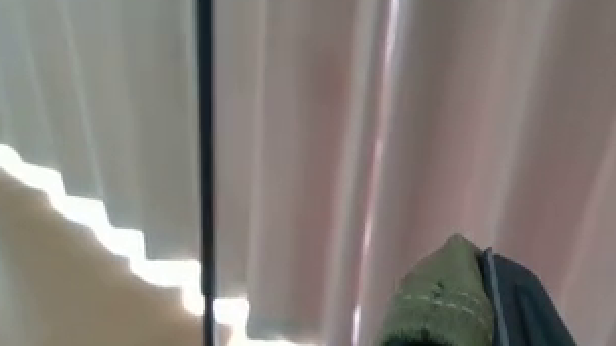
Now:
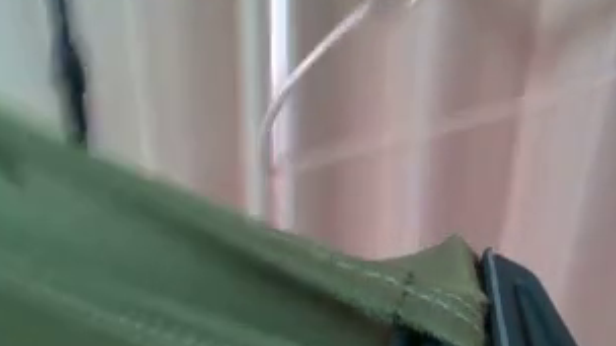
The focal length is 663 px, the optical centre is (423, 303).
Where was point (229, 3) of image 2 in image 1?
out of view
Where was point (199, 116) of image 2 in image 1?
out of view
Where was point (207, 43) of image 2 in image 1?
out of view
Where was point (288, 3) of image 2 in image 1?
out of view
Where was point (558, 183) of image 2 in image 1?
out of view
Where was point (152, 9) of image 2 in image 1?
out of view
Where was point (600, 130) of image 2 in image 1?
out of view
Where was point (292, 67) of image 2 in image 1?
out of view
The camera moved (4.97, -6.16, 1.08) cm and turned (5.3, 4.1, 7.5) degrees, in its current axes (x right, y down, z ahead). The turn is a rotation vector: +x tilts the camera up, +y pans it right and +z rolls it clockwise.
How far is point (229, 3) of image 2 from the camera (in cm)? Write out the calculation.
In image 1: out of view, so can't triangulate
Depth by eye ≈ 72.2 cm
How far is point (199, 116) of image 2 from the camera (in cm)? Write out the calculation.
In image 1: out of view, so can't triangulate
Depth by eye ≈ 78.2 cm
